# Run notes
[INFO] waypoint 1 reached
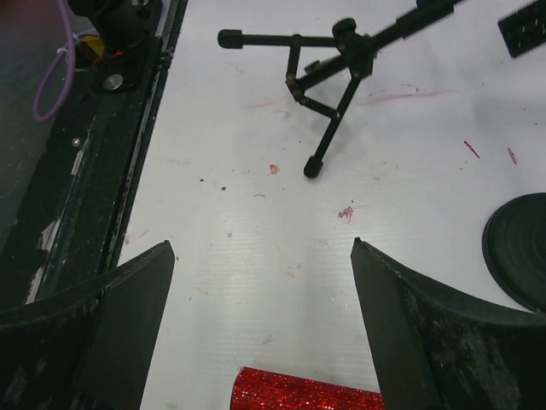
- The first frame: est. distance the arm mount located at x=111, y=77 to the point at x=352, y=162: 36.1 cm
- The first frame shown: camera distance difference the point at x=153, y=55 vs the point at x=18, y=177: 6.5 cm
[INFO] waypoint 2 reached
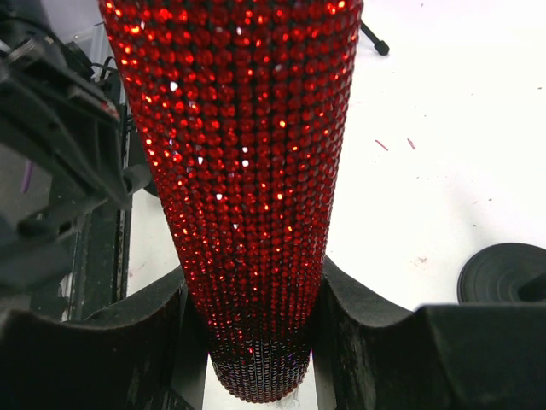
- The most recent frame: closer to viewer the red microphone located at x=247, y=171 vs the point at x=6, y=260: the red microphone located at x=247, y=171
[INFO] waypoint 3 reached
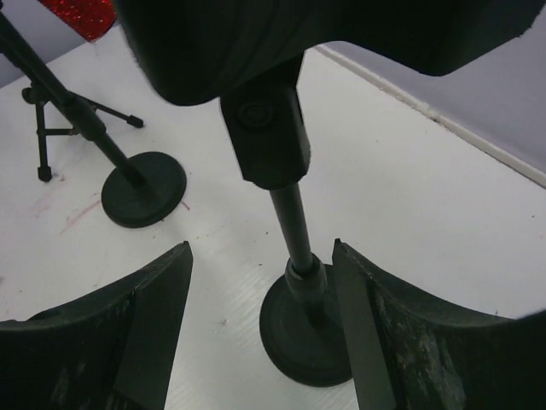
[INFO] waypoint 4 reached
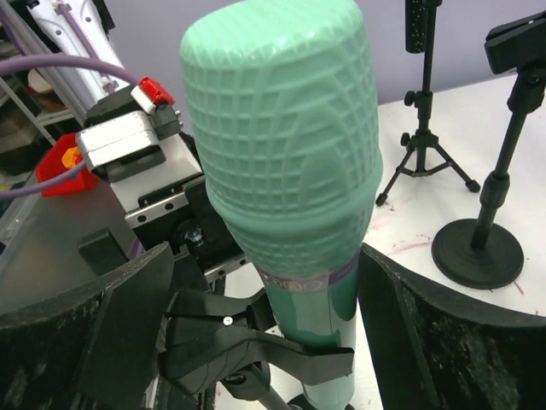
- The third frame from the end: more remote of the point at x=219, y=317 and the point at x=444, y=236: the point at x=444, y=236
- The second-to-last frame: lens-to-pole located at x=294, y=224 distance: 14.0 cm
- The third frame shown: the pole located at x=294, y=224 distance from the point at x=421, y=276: 23.4 cm
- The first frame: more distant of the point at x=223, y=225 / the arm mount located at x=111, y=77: the arm mount located at x=111, y=77
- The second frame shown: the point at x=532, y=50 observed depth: 44.8 cm
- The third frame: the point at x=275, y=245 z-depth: 36.5 cm
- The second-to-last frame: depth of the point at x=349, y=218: 36.7 cm
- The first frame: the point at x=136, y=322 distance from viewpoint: 11.0 cm
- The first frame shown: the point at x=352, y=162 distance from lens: 35.2 cm
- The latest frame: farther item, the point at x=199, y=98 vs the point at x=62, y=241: the point at x=62, y=241
